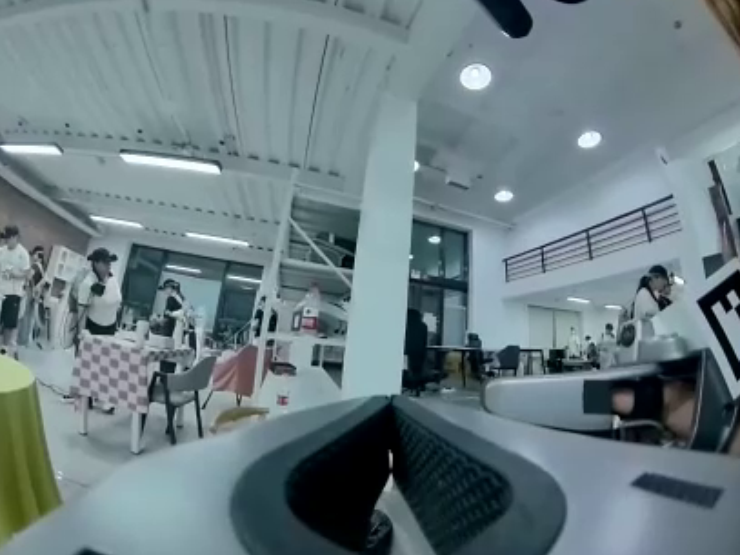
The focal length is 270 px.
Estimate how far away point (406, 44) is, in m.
1.423
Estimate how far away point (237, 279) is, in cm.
501.1
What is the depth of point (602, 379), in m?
0.123
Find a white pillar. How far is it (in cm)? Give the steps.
Position in the image: (375, 330)
Edges: (358, 245), (409, 250)
Apparent span = √((409 - 358)² + (250 - 245)²) = 51 px
Real span ≈ 27.6 cm
Depth = focal length × real span / apparent span = 270 × 27.6 / 51 = 146.1 cm
